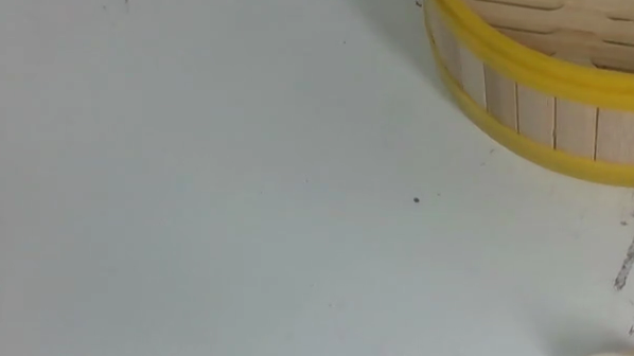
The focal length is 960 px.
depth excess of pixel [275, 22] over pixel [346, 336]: 12 centimetres
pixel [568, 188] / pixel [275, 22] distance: 19 centimetres
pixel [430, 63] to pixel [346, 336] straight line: 15 centimetres
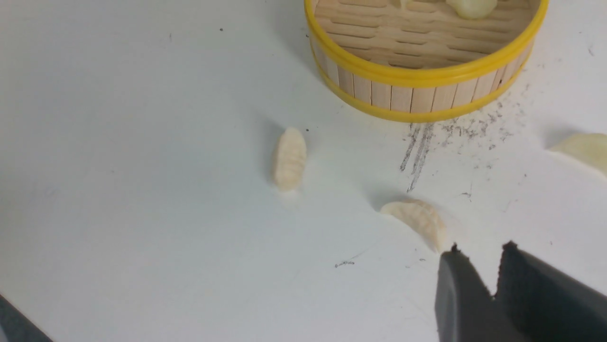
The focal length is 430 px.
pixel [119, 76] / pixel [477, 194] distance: 41 centimetres
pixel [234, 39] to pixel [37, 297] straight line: 33 centimetres
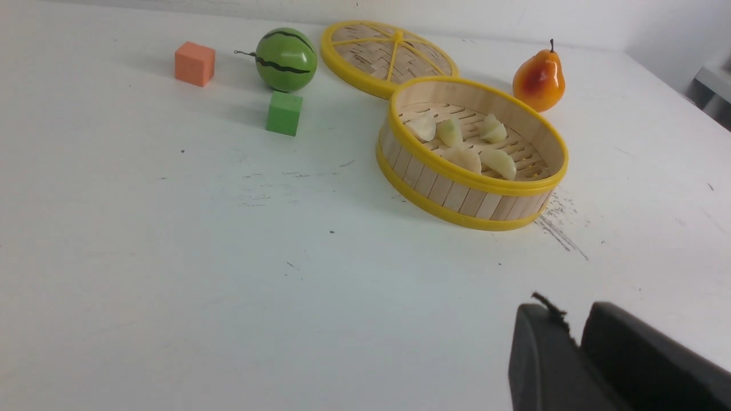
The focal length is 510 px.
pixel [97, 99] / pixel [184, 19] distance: 25 centimetres
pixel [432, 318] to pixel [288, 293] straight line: 13 centimetres
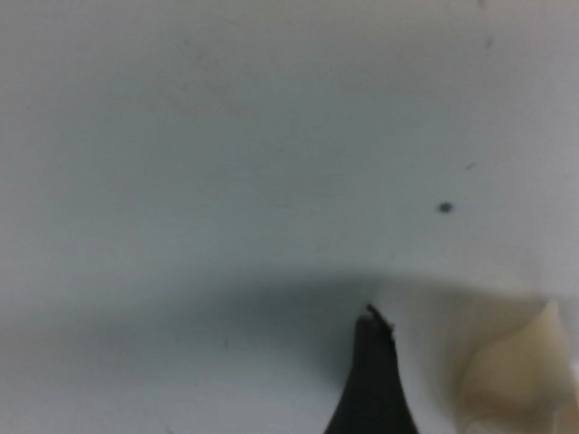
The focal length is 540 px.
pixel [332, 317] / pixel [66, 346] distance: 5 centimetres
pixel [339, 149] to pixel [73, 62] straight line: 5 centimetres
